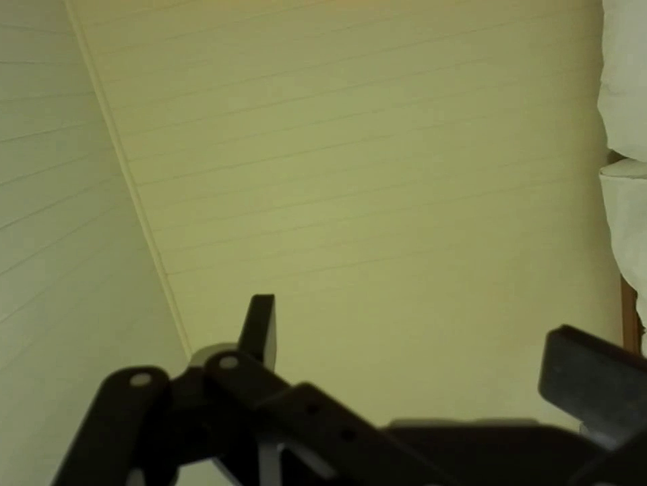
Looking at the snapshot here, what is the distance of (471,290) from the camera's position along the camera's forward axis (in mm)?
1654

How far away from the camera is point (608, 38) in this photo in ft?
4.091

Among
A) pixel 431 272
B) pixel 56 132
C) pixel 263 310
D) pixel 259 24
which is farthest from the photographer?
pixel 431 272

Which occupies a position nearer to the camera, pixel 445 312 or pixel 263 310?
pixel 263 310

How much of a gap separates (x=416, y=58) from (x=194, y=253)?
0.935 meters

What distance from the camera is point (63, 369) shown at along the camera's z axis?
1162mm

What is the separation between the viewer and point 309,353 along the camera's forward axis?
5.759ft

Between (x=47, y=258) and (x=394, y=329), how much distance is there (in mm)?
1087

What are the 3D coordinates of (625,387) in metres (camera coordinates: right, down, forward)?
(0.059, 0.028, 0.097)

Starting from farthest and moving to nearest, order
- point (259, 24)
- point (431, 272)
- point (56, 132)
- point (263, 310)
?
1. point (431, 272)
2. point (259, 24)
3. point (56, 132)
4. point (263, 310)

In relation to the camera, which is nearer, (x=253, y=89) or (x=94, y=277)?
(x=94, y=277)

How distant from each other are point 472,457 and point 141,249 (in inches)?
64.16

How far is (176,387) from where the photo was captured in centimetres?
11.2

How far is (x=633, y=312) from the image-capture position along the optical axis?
1570 mm

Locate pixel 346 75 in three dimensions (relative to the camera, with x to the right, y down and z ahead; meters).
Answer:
(0.069, -0.498, 1.474)

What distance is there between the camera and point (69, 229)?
127.0cm

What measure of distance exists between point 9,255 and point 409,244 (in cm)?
111.1

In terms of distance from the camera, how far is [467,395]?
1.779 meters

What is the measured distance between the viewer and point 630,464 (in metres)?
0.074

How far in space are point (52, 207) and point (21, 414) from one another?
48.7 centimetres

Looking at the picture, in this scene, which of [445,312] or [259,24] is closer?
[259,24]

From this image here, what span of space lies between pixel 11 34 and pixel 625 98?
1.503 meters

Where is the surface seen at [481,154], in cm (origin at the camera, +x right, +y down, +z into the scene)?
(48.3, -26.9, 151.9)
